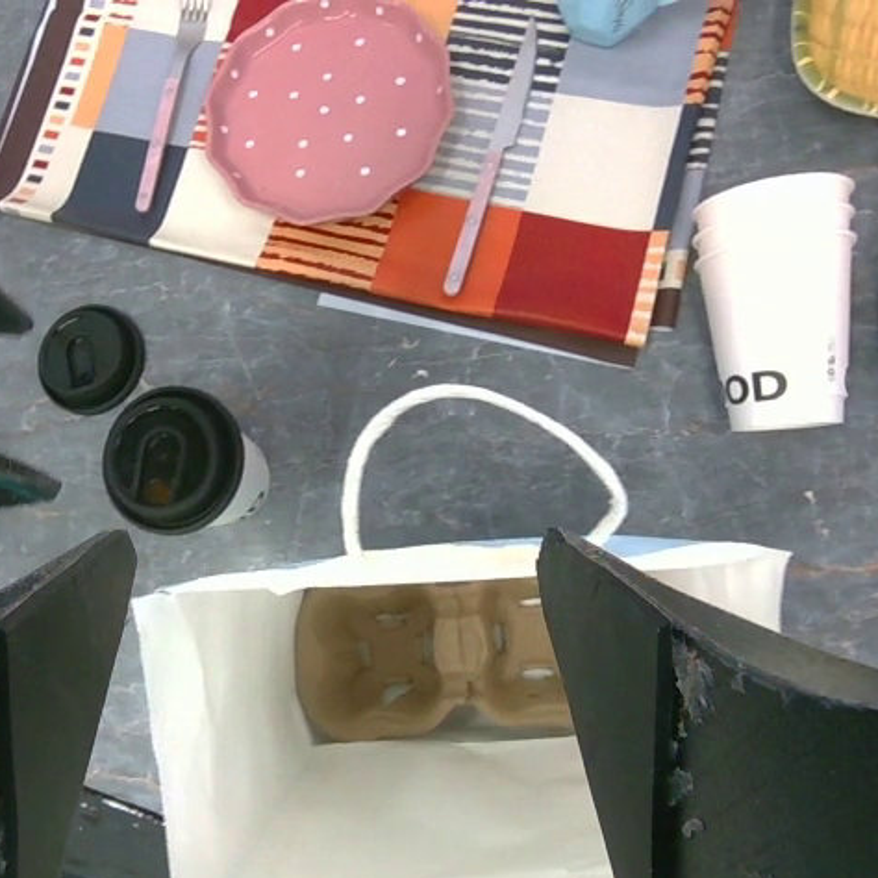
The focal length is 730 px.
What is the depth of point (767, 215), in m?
0.42
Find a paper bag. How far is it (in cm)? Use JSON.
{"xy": [275, 806], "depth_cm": 36.5}
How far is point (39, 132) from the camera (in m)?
0.62
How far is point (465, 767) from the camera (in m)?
0.40
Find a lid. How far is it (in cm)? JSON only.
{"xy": [93, 351], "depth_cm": 56.1}
